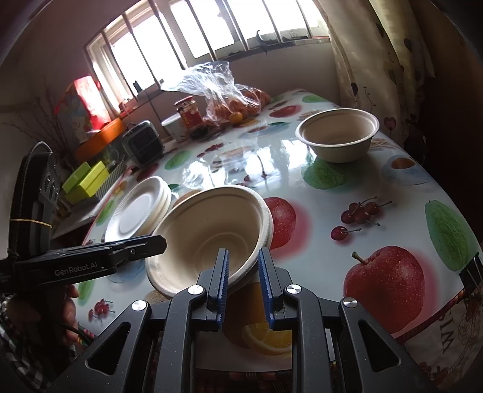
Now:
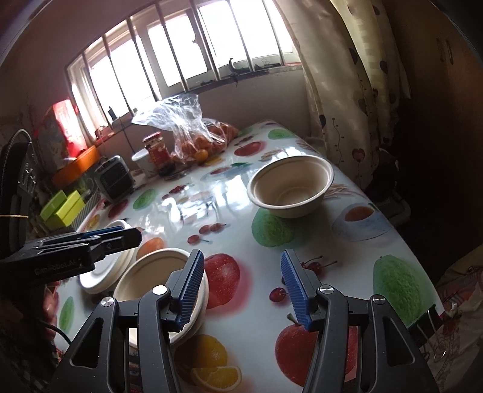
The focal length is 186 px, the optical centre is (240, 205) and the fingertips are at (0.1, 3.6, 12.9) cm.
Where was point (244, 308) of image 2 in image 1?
[305, 248]
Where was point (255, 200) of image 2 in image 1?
[306, 142]
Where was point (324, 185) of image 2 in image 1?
[370, 132]
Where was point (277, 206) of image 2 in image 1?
[330, 145]
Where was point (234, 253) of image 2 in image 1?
[286, 196]
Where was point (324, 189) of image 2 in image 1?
[371, 134]
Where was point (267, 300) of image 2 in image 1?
[328, 239]
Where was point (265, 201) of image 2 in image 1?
[316, 142]
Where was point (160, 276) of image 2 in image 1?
[205, 218]
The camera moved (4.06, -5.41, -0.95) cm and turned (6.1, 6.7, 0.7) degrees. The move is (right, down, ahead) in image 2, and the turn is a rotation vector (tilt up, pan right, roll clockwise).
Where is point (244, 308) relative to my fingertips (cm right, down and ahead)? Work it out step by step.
Same point in image 1: (305, 248)
Lens distortion: too large to triangulate
Estimated depth ≈ 18.7 cm
Right of the camera ≈ 0.4 cm
Down from the camera ≈ 11.6 cm
From the fingertips = (right, down, depth) − fingertips = (0.4, 11.6, 18.7) − (0.1, 3.6, 12.9) = (0.3, 8.0, 5.8) cm
Between the fingers? no
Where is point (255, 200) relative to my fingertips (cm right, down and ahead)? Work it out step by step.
Same point in image 1: (306, 142)
Lens distortion: too large to triangulate
Estimated depth ≈ 25.3 cm
Right of the camera = (x − centre x) × depth ÷ focal length = (255 − 240) × 25.3 ÷ 186 = 2.0 cm
Down from the camera = (y − centre y) × depth ÷ focal length = (200 − 205) × 25.3 ÷ 186 = -0.7 cm
From the fingertips = (right, down, depth) − fingertips = (2.0, -0.7, 25.3) − (0.1, 3.6, 12.9) = (1.9, -4.3, 12.4) cm
Between the fingers? no
